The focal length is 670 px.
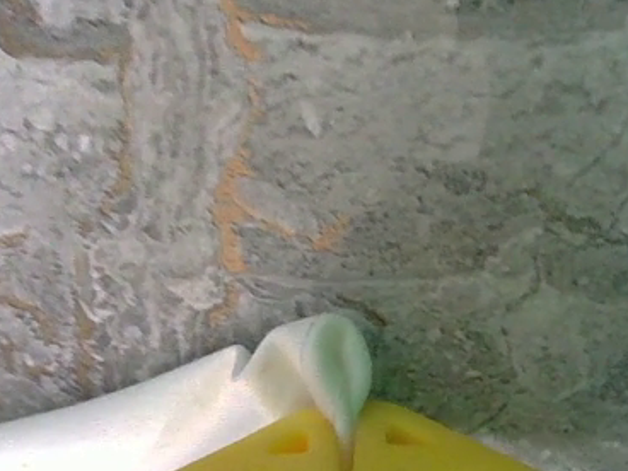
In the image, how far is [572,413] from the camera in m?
0.093

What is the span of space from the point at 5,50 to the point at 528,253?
8.5 centimetres

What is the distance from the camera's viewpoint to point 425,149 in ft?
0.289

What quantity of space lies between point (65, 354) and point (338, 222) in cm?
5.8

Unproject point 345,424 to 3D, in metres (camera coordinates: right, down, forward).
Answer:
(0.004, 0.024, 0.086)

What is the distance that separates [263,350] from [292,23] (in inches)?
1.93

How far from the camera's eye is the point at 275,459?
0.078 metres

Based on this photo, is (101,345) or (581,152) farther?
(101,345)

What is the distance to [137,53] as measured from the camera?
98 millimetres

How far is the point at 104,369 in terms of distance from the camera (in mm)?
118

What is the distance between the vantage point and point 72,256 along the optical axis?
113 millimetres

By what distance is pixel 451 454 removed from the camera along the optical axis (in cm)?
7.7

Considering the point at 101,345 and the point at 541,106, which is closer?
the point at 541,106

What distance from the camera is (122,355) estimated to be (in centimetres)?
11.6

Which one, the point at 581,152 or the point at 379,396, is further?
the point at 379,396

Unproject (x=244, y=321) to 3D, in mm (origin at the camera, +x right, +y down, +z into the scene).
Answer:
(-11, 13, 106)

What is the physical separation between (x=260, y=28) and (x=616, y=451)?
0.076 metres

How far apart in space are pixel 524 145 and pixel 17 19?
0.079m

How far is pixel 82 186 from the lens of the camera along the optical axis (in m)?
0.108

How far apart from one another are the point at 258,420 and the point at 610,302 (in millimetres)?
55

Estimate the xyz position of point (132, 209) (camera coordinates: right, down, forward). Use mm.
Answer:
(-29, -4, 106)
